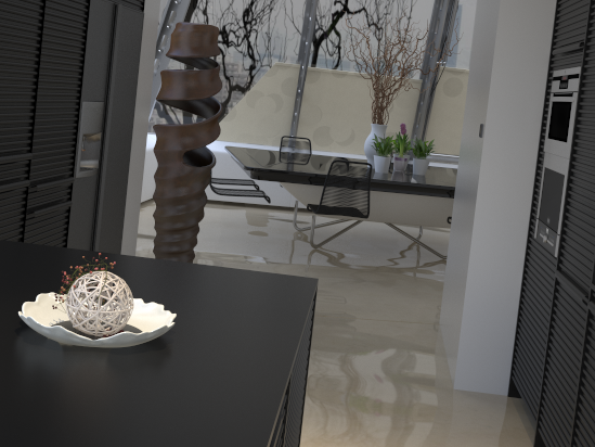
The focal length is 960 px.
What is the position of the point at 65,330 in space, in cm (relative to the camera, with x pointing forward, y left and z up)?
(194, 46, -21)

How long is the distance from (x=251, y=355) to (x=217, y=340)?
0.12 metres

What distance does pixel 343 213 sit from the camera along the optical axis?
7925mm

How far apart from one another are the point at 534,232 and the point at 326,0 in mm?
7040

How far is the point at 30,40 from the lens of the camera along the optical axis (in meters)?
4.19

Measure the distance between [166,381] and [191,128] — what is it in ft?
16.5

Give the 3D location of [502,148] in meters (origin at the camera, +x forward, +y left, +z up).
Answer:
(4.81, -1.03, 0.38)

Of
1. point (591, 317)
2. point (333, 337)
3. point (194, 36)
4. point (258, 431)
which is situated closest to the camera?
point (258, 431)

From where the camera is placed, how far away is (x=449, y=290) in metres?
5.94

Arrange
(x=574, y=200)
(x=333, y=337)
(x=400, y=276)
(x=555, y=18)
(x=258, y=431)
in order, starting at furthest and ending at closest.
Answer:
(x=400, y=276)
(x=333, y=337)
(x=555, y=18)
(x=574, y=200)
(x=258, y=431)

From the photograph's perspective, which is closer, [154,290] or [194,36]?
[154,290]

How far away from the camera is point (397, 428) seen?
14.1 feet

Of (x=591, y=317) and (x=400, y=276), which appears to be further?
(x=400, y=276)

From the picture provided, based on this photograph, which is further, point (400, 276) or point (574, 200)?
point (400, 276)

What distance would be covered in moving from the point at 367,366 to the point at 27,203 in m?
2.00

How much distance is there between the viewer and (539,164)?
4752 millimetres

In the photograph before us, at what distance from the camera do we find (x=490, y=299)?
4.92 metres

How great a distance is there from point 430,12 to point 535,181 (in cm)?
699

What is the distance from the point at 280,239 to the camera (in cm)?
927

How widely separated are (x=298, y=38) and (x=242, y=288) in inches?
352

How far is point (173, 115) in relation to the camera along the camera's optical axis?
456 inches

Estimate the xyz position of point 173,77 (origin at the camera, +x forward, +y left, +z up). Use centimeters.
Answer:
(674, 87, 103)

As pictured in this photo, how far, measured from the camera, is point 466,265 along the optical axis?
500cm
